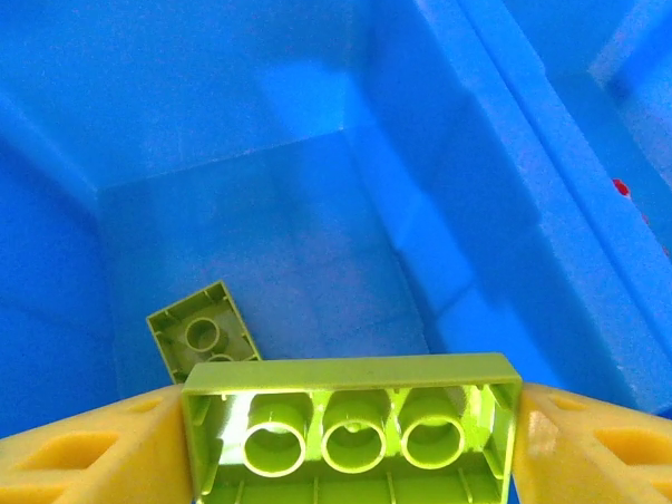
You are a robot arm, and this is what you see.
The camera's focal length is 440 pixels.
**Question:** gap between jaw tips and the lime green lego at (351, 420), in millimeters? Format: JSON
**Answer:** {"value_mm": 11}

